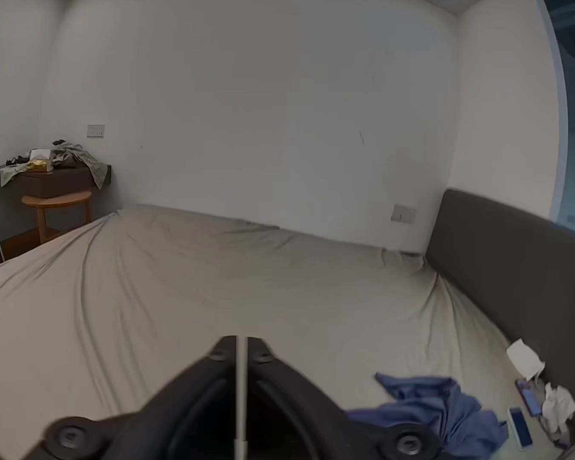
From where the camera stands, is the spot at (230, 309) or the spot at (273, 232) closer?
the spot at (230, 309)
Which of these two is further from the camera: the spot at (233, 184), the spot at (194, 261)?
the spot at (233, 184)
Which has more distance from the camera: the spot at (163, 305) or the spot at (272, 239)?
the spot at (272, 239)
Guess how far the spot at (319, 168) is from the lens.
142 centimeters
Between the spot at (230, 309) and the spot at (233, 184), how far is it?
94 centimeters
